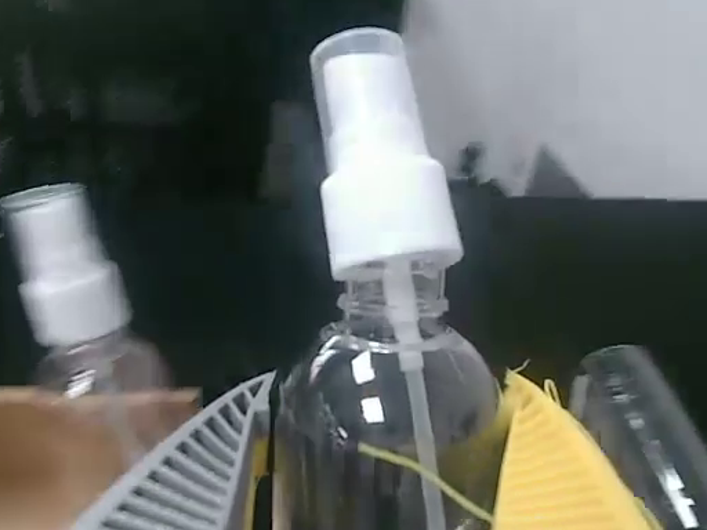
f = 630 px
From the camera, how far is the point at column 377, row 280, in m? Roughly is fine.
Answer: 0.10 meters
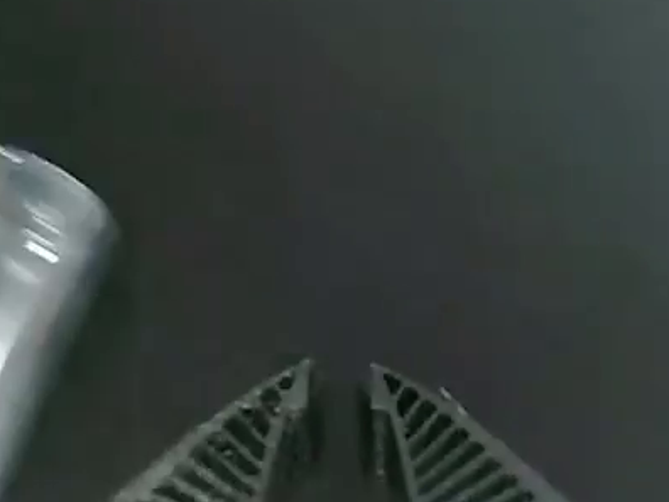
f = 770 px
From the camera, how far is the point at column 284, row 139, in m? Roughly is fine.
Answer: 0.30 meters
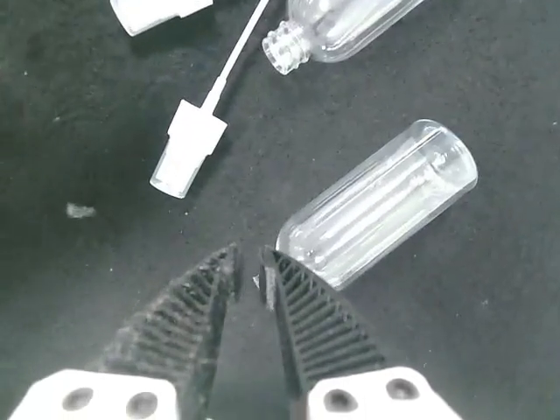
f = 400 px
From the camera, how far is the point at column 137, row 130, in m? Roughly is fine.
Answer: 0.19 meters
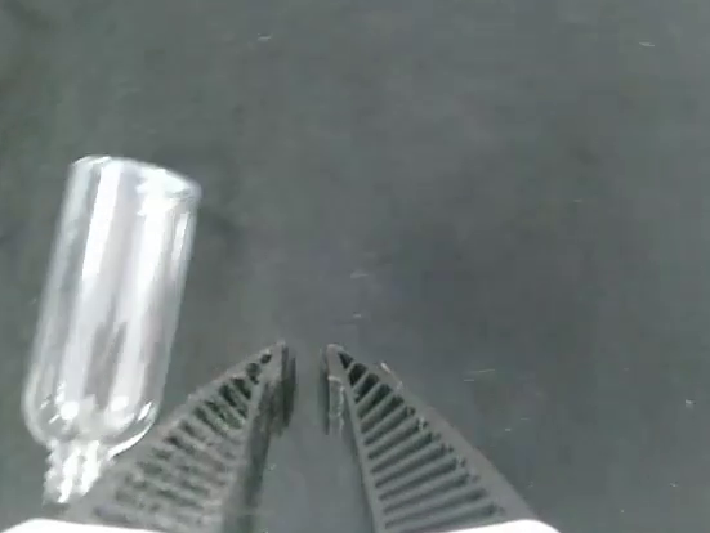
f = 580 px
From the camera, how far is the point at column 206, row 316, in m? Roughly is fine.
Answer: 0.22 meters
